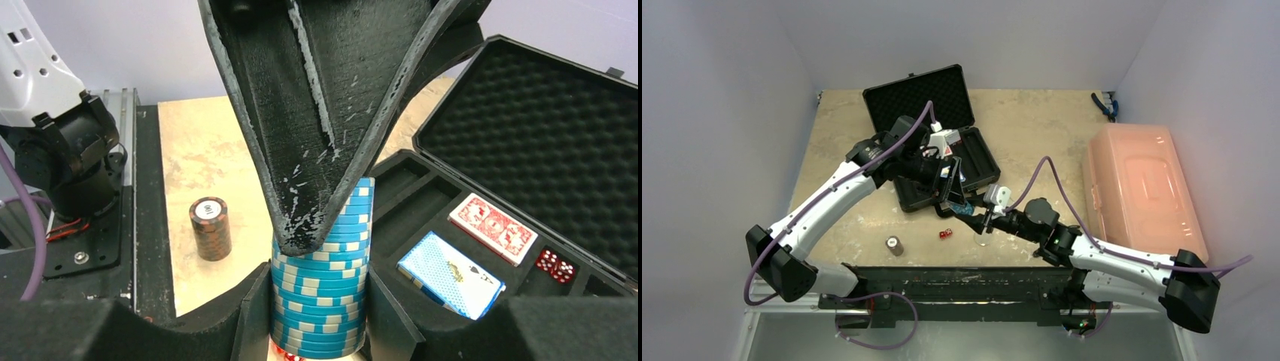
**Question:** Let me know the depth of the red deck at [494, 227]. Measure in centimetres.
**Answer:** 39.1 centimeters.

**Question:** Quick one: the surface at [479, 148] or the surface at [335, 191], which is farther out from the camera?
**Answer:** The surface at [479, 148].

**Question:** Which one is closer to the lens, the surface at [401, 35] or the blue card deck at [450, 275], in this image?
**Answer:** The surface at [401, 35].

